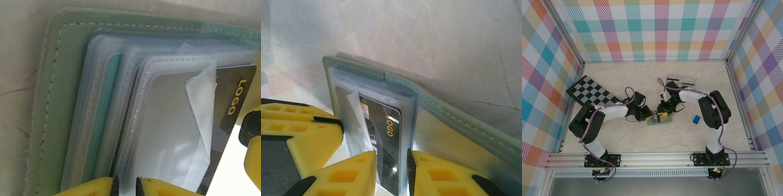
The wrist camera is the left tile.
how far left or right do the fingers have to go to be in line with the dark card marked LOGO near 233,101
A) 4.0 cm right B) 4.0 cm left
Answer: A) 4.0 cm right
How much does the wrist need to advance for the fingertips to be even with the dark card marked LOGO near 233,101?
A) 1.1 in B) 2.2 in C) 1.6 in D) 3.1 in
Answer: A) 1.1 in
